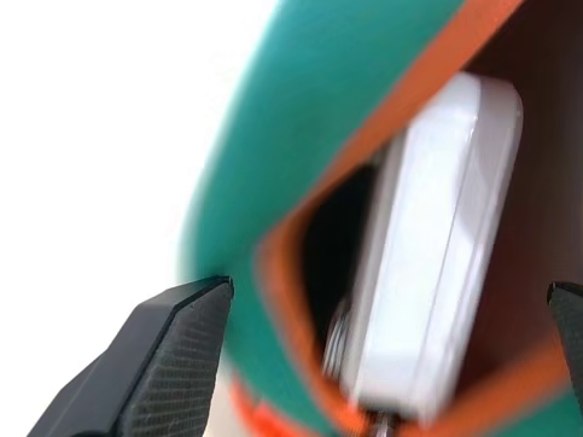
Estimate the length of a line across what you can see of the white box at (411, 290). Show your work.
True span: about 7.6 cm
Edges: (376, 411), (476, 77)
Apparent span = sqrt((476 - 376)^2 + (411 - 77)^2) = 349 px
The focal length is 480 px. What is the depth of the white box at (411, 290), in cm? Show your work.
Distance = focal length * true span / apparent span = 480 * 7.6 / 349 = 10.5 cm
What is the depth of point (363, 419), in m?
0.12
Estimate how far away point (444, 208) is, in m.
0.09
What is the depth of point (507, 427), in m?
0.10
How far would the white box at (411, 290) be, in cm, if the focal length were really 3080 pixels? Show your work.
Distance = focal length * true span / apparent span = 3080 * 7.6 / 349 = 67.1 cm
